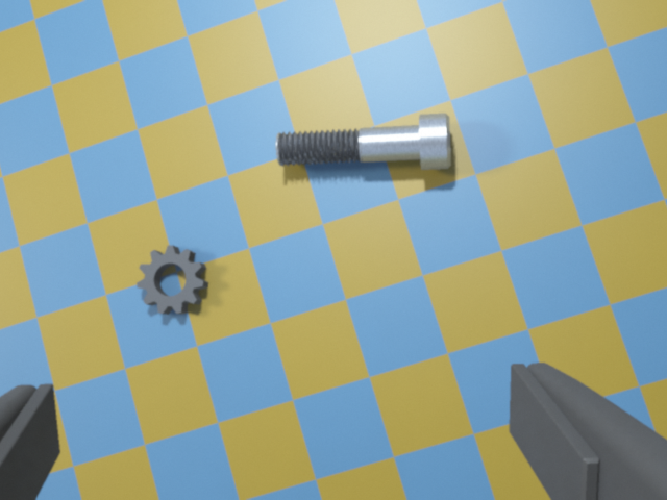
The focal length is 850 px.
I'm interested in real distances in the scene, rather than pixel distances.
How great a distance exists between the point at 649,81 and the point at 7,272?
316 mm

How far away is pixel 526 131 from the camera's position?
1.275ft

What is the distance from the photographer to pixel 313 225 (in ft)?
1.304

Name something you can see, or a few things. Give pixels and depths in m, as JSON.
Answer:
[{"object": "bolt", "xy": [371, 144], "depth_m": 0.378}, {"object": "gear", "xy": [155, 275], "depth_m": 0.398}]

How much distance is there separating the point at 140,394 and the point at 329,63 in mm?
181

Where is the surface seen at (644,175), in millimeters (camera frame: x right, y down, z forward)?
(138, -33, 379)

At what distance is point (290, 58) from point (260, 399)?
163 mm

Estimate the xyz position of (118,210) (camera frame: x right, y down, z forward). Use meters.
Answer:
(-0.105, -0.019, 0.412)

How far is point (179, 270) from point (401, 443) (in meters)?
0.131

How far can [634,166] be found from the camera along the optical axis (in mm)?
380

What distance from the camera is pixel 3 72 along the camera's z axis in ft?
1.407

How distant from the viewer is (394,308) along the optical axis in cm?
38.8

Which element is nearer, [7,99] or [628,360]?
[628,360]

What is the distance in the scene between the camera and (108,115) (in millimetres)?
418

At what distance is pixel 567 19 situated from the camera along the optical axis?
0.392 m

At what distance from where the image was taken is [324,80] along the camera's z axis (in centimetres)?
40.5

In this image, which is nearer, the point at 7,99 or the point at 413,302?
the point at 413,302
